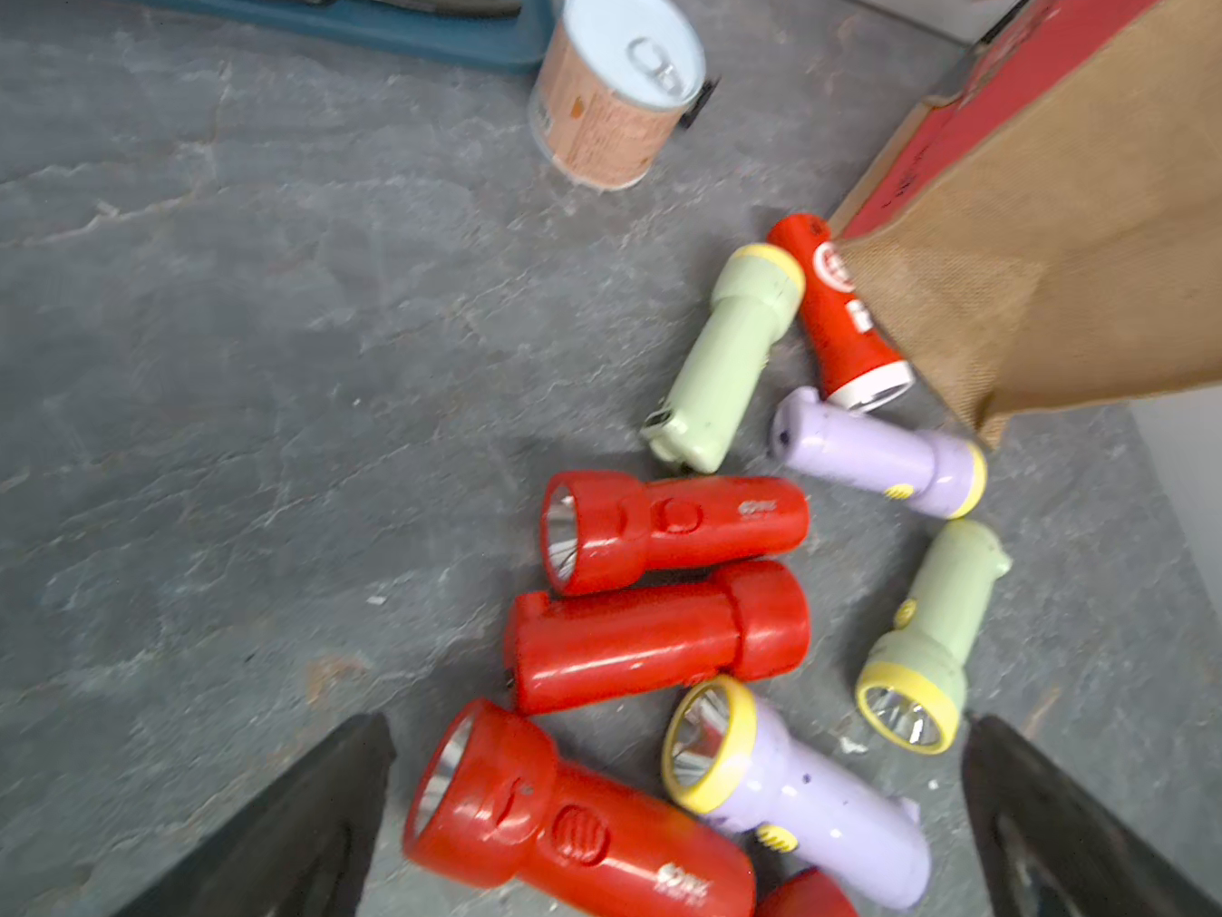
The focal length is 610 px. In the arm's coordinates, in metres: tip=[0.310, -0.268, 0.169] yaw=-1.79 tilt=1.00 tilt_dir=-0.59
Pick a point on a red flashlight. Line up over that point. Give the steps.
Red flashlight: pixel (624, 527)
Spot straight below the gripper: (481, 712)
Offset right in the image ≈ 0.042 m
Offset up in the image ≈ 0.058 m
Image right, in the arm's axes = (cos(yaw), sin(yaw)) = (cos(-1.79), sin(-1.79)) = (-0.217, -0.976)
Image up, in the arm's axes = (-sin(yaw), cos(yaw)) = (0.976, -0.217)
Move = offset right * image right + offset up * image up = 0.042 * (-0.217, -0.976) + 0.058 * (0.976, -0.217) = (0.047, -0.054) m
Target = tip + move = (0.310, -0.268) + (0.047, -0.054) = (0.357, -0.322) m
Distance to move = sqrt(0.047^2 + (-0.054)^2) = 0.072 m
Already lined up (within 0.02 m)? 0.072 >= 0.02, so no
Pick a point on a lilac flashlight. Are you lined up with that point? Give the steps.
Lilac flashlight: pixel (745, 776)
Spot straight below the gripper: (481, 712)
Offset right in the image ≈ 0.095 m
Offset up in the image ≈ -0.021 m
Image right, in the arm's axes = (cos(yaw), sin(yaw)) = (cos(-1.79), sin(-1.79)) = (-0.217, -0.976)
Image up, in the arm's axes = (-sin(yaw), cos(yaw)) = (0.976, -0.217)
Move = offset right * image right + offset up * image up = 0.095 * (-0.217, -0.976) + (-0.021) * (0.976, -0.217) = (-0.041, -0.088) m
Target = tip + move = (0.310, -0.268) + (-0.041, -0.088) = (0.269, -0.356) m
Distance to move = sqrt((-0.041)^2 + (-0.088)^2) = 0.097 m
Lined up (within 0.02 m)? 0.097 >= 0.02, so no
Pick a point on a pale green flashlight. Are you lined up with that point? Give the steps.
Pale green flashlight: pixel (914, 670)
Spot straight below the gripper: (481, 712)
Offset right in the image ≈ 0.191 m
Offset up in the image ≈ 0.013 m
Image right, in the arm's axes = (cos(yaw), sin(yaw)) = (cos(-1.79), sin(-1.79)) = (-0.217, -0.976)
Image up, in the arm's axes = (-sin(yaw), cos(yaw)) = (0.976, -0.217)
Move = offset right * image right + offset up * image up = 0.191 * (-0.217, -0.976) + 0.013 * (0.976, -0.217) = (-0.029, -0.189) m
Target = tip + move = (0.310, -0.268) + (-0.029, -0.189) = (0.281, -0.457) m
Distance to move = sqrt((-0.029)^2 + (-0.189)^2) = 0.191 m
Lined up (within 0.02 m)? 0.191 >= 0.02, so no
